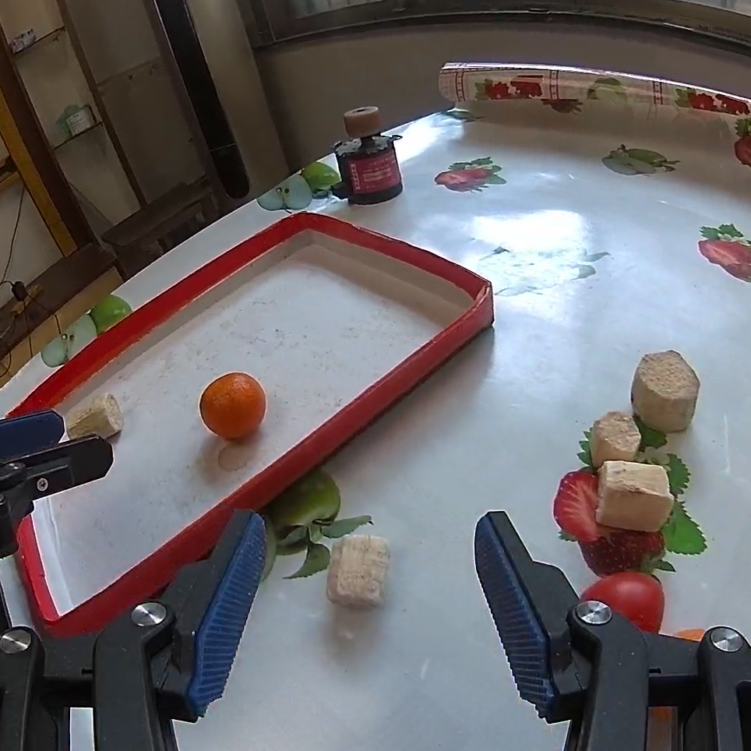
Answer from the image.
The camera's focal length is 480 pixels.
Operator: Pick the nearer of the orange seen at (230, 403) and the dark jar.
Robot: The orange.
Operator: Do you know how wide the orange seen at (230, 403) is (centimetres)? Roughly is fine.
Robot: 4cm.
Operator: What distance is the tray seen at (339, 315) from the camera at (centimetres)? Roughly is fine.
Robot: 32cm.
